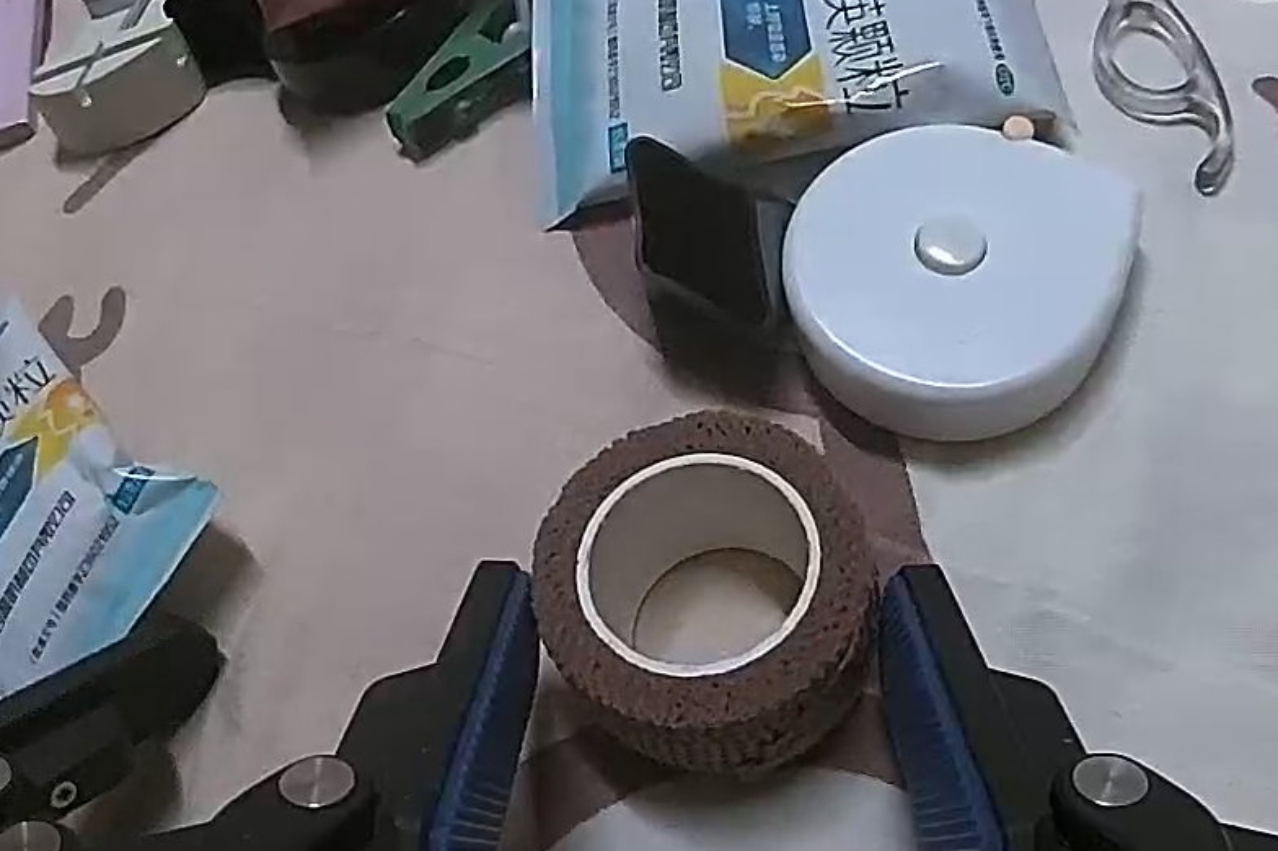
In image terms, the vertical direction the green clip must move to reach the brown bandage roll is down.
toward the brown bandage roll, the camera-relative depth direction for the green clip: closer
Horizontally in the image, the green clip is, relative to the brown bandage roll, to the left.
